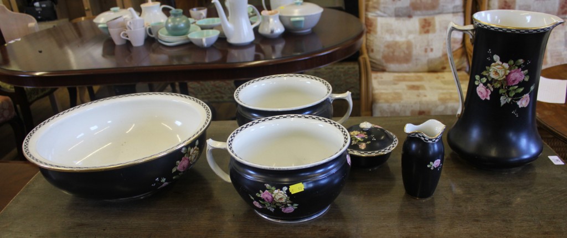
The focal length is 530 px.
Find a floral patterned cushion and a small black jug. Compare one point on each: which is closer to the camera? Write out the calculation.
Floral patterned cushion: at (416, 93), depth ≈ 224.1 cm
Small black jug: at (422, 158), depth ≈ 94.3 cm
Comparison: 94.3 < 224.1
Closer to the camera: small black jug
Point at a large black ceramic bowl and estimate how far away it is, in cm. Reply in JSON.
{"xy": [120, 144], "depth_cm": 116.8}
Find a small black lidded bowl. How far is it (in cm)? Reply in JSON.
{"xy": [370, 145], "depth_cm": 107.7}
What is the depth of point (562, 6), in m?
2.43
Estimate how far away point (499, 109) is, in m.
1.01
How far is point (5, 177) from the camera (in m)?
1.33
